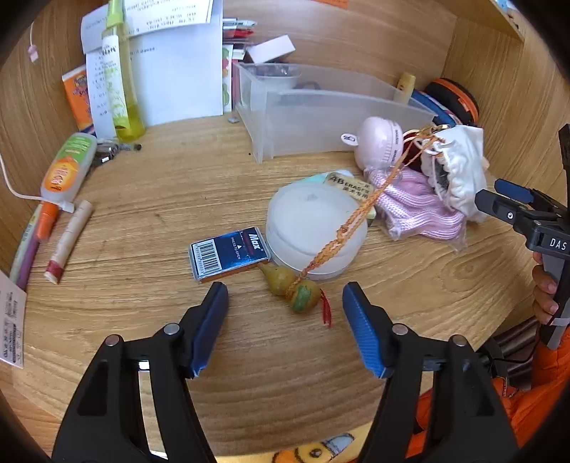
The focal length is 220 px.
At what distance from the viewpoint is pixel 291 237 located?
121 mm

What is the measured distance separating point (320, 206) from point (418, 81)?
0.550m

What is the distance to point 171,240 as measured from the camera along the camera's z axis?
0.144 meters

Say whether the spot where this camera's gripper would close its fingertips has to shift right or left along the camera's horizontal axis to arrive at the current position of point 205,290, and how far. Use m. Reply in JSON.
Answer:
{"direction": "left", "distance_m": 0.049}

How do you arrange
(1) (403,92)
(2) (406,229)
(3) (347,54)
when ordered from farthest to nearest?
(3) (347,54) → (1) (403,92) → (2) (406,229)

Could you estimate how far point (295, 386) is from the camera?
95mm

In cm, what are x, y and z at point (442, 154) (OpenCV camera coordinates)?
(14.1, -6.9, 15.1)

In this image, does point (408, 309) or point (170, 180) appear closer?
point (408, 309)

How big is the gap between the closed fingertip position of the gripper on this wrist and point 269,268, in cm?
1.6

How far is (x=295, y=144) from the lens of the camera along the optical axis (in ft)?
0.675

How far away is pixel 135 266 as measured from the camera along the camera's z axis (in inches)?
5.01

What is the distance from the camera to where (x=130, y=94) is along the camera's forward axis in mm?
188

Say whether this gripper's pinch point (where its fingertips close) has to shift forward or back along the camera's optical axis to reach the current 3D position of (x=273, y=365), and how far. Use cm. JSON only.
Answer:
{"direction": "back", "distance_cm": 2.8}

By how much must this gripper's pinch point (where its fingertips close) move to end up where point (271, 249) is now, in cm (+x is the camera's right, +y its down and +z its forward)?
(-0.8, -2.3, 0.5)

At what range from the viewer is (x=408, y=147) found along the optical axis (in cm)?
17.4

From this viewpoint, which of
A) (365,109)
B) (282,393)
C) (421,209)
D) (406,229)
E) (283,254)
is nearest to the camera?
(282,393)

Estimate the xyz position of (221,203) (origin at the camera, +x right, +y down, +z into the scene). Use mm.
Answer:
(-51, -22, 171)

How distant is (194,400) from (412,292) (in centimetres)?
15.8

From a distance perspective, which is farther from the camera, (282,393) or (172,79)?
(172,79)

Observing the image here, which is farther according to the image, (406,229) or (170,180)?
(170,180)

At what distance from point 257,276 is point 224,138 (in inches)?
7.08

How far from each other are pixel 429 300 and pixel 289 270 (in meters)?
0.110

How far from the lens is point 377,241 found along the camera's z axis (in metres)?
0.163

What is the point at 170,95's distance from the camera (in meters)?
0.233

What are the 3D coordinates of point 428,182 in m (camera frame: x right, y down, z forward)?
(0.149, -0.051, 0.189)

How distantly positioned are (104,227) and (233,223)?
0.394ft

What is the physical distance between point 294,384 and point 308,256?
0.237 feet
